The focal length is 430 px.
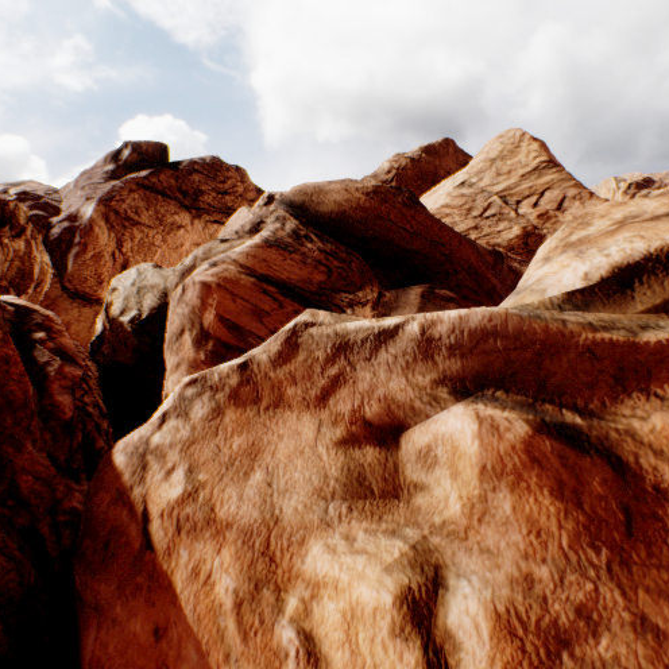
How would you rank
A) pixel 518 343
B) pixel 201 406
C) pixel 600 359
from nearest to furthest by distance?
pixel 600 359, pixel 518 343, pixel 201 406

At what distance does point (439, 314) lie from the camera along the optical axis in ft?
14.7

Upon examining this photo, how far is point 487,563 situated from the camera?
3356 mm

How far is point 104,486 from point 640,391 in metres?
5.99

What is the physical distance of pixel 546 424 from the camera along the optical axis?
3.52 m

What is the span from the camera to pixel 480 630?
127 inches

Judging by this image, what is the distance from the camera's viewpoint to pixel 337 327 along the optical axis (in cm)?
538

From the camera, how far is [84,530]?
5.61 m

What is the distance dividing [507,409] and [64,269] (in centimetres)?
3464

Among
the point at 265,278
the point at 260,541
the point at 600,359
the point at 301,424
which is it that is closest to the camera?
the point at 600,359

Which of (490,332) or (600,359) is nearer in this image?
(600,359)

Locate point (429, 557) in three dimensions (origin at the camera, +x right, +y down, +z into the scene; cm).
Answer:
(82, 190, 362)

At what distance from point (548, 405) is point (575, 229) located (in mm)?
3311

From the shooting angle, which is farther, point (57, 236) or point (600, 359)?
point (57, 236)

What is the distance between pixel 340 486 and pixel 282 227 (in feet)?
29.0

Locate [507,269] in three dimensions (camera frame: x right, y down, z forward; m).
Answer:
(5.80, -2.19, 13.93)

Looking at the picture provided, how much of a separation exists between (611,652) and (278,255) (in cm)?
990

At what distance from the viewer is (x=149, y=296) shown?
1440cm

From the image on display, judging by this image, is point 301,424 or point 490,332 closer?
point 490,332

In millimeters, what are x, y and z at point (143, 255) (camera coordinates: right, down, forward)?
(-13593, -5698, 32452)

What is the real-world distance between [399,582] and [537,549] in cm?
121

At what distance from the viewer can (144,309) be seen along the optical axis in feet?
46.5

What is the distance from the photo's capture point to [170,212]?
34.4m
